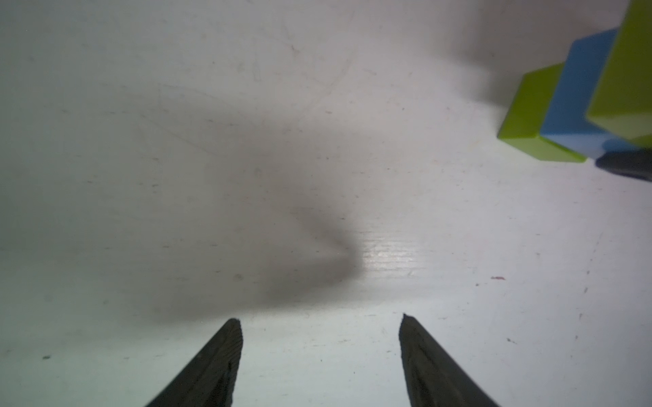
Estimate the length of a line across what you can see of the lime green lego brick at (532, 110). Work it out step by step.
Real size ≈ 4.0 cm
Edges: (524, 74), (544, 160)
Size in pixels = √((544 - 524)² + (160 - 74)²) = 88 px
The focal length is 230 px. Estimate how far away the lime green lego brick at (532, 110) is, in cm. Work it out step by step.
Distance = focal length × real size / size in pixels = 230 × 4.0 / 88 = 10.5 cm
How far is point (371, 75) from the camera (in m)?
0.098
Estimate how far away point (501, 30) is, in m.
0.102
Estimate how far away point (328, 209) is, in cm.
10.9
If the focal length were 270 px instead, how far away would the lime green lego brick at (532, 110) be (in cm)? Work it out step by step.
Distance = focal length × real size / size in pixels = 270 × 4.0 / 88 = 12.3 cm
